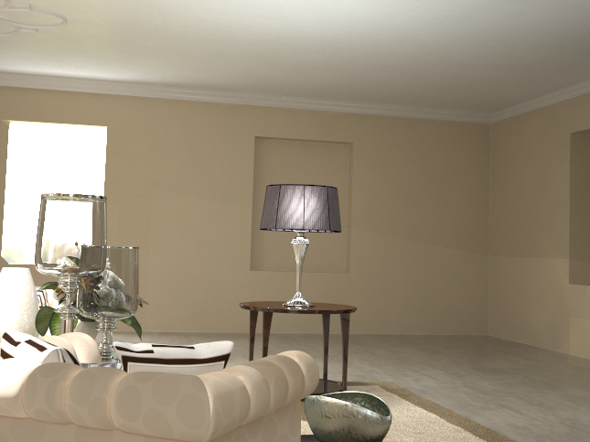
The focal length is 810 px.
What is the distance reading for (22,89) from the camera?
7.54 m

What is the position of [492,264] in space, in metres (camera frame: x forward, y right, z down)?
(8.55, 2.07, 0.46)

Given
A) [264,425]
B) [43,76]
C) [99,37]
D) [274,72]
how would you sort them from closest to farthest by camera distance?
[264,425] → [99,37] → [274,72] → [43,76]

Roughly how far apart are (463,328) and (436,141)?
197cm

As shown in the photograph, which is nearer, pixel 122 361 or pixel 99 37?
pixel 122 361

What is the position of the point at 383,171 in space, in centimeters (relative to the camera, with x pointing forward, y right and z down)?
(837, 92, -51)

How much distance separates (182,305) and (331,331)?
1.52 m

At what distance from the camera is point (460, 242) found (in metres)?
8.55

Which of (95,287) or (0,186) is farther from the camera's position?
(0,186)

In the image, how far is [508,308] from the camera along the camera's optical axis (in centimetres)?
820

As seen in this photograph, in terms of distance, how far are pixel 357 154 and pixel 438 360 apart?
263cm

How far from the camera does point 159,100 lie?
7.84 m

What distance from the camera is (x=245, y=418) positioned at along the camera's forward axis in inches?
71.6

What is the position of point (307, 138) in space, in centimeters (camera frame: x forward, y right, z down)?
(818, 13, -84)

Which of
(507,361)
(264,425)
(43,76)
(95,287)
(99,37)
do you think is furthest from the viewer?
(43,76)

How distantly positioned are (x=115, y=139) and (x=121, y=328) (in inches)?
71.0

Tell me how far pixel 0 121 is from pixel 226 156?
2.14 meters

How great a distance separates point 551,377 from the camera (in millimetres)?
5712

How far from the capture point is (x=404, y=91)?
7.71 m

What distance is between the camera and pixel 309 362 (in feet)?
7.13

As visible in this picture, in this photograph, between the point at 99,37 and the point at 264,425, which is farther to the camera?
the point at 99,37

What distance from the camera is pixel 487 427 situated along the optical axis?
3880 mm

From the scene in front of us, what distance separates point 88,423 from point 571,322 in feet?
20.0
